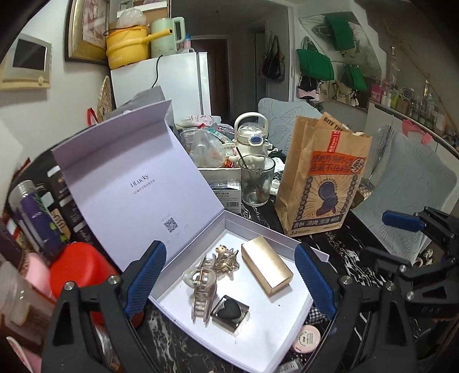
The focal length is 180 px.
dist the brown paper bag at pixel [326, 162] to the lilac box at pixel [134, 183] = 0.314 metres
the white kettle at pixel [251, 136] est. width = 0.095 metres
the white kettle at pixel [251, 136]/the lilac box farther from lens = The white kettle
